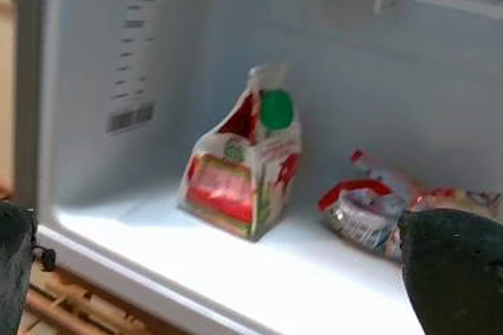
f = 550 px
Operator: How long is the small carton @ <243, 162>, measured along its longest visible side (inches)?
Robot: ~4.8 in
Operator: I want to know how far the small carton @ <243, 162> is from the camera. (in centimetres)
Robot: ~38.2 cm
